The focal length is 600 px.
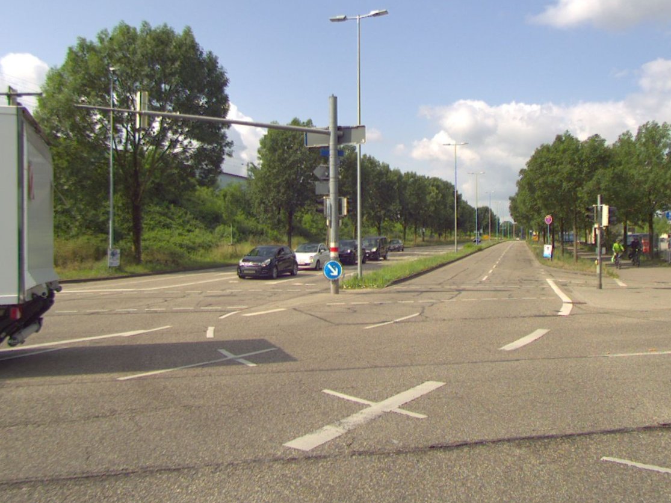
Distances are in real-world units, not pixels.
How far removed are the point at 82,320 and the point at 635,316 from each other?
12.5 m

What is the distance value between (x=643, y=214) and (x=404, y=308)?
119 feet

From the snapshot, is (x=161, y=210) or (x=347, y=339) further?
(x=161, y=210)

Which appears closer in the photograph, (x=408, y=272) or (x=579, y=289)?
(x=579, y=289)

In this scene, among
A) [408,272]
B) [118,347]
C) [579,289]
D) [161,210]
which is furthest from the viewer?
[161,210]

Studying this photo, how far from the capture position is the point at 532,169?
39.0 metres

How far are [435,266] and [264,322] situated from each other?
23797mm

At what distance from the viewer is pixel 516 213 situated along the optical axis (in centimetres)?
7292

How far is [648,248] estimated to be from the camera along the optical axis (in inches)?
1899

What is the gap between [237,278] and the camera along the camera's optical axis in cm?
2579

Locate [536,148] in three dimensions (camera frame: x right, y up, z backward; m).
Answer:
(13.43, 6.65, -40.27)

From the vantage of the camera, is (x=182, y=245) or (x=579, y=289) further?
(x=182, y=245)

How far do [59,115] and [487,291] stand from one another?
2250 centimetres

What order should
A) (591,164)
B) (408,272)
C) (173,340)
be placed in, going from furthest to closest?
(591,164) → (408,272) → (173,340)

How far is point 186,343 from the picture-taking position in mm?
9918

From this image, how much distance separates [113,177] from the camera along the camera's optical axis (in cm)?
3300

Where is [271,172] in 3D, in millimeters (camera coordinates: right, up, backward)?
(-5667, 6667, -51969)

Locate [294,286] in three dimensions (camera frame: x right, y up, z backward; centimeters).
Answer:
(-157, -126, -2273)

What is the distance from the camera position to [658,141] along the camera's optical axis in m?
42.6

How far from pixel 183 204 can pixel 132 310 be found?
4174cm

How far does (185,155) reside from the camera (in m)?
35.1

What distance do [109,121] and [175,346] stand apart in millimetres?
25801

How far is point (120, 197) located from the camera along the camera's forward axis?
35076 millimetres
